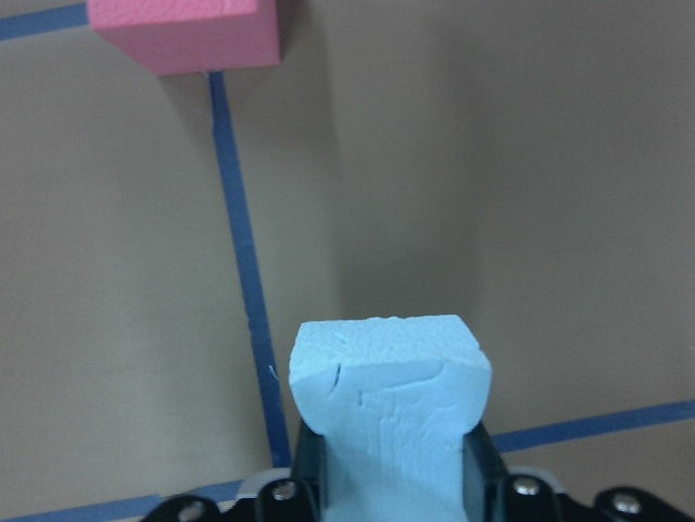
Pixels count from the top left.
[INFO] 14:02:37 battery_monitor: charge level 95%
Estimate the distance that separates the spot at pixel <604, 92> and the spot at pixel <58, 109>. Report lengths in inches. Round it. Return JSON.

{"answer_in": 10}

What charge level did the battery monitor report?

The battery monitor reported a charge level of 95%.

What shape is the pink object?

A block, roughly cube-shaped

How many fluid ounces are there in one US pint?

16 US fluid ounces

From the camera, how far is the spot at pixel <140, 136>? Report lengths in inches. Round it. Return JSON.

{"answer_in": 10}

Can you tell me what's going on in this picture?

A dark gripper holds a light blue block above a plain grey-beige surface marked with blue tape lines, with a pink block near the top edge.

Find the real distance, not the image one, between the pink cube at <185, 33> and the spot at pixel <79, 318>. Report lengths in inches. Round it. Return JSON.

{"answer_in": 6}

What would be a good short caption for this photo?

A gripper holding a light blue block over a taped surface.

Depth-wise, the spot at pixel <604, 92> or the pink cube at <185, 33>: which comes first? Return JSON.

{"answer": "pink cube at <185, 33>"}

